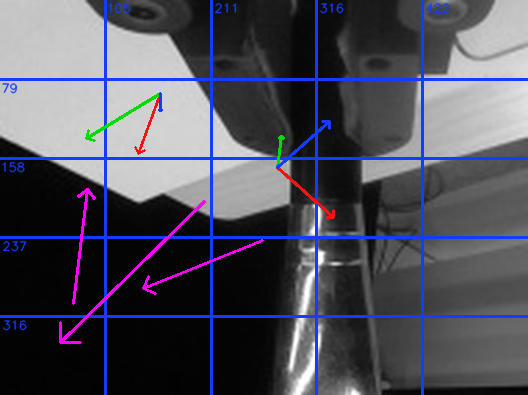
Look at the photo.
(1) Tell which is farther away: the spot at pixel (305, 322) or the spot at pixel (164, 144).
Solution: the spot at pixel (164, 144)
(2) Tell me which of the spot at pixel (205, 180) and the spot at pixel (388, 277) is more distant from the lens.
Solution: the spot at pixel (388, 277)
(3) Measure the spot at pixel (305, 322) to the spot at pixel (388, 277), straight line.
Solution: 1852 millimetres
